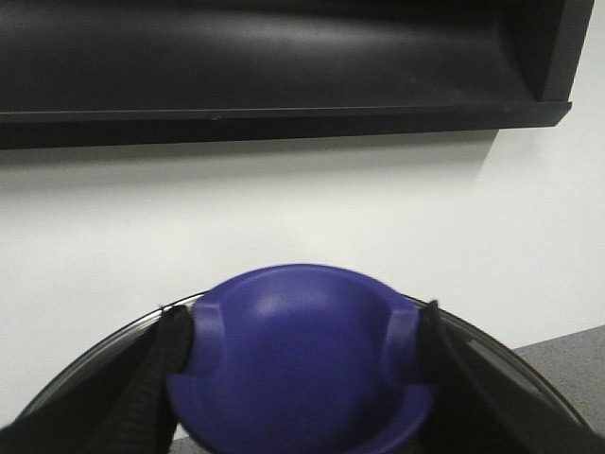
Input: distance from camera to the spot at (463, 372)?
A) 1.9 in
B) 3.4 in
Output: B)
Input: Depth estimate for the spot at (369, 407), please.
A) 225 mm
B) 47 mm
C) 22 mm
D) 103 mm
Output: D)
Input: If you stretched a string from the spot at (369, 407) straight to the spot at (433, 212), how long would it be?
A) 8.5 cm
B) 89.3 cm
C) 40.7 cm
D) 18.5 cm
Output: C)
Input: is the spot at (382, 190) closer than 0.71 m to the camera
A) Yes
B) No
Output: A)
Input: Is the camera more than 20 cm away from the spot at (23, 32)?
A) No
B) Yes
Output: B)
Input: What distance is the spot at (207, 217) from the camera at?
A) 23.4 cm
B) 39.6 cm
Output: B)
